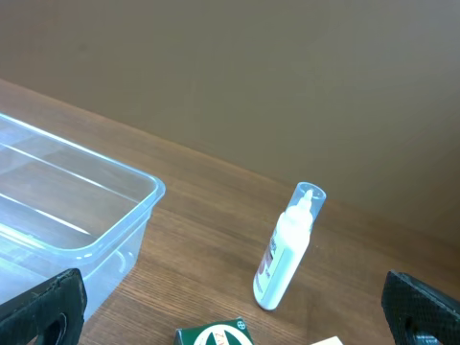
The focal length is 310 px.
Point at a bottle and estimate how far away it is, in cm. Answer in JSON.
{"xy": [287, 248], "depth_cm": 29.8}
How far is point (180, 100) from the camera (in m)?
0.604
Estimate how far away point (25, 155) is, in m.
0.332
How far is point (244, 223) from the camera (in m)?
0.464
